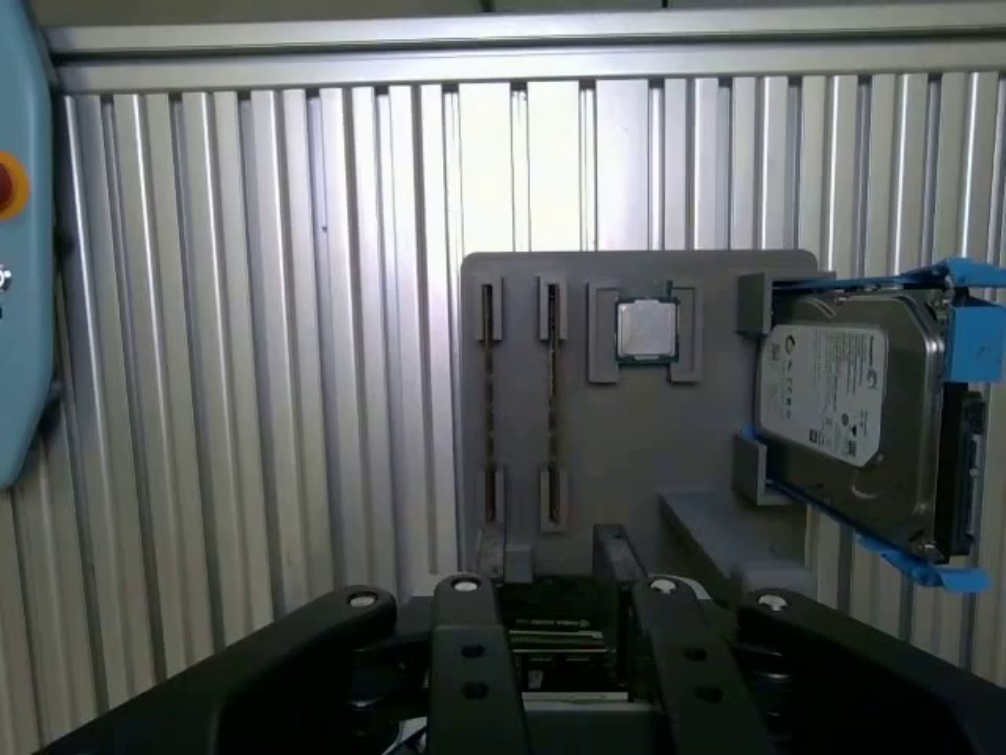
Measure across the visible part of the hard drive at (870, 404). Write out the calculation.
Real span ≈ 10.0 cm
Endpoints: (866, 531), (874, 289)
Apparent span = √((874 − 866)² + (531 − 289)²) = 242 px
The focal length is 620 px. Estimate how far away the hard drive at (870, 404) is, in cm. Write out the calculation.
Distance = focal length × real span / apparent span = 620 × 10.0 / 242 = 25.6 cm
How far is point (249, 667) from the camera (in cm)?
8.8
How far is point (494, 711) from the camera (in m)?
0.078
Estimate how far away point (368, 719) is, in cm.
10.6
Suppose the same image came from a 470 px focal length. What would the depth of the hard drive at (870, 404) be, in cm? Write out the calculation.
Distance = focal length × real span / apparent span = 470 × 10.0 / 242 = 19.4 cm
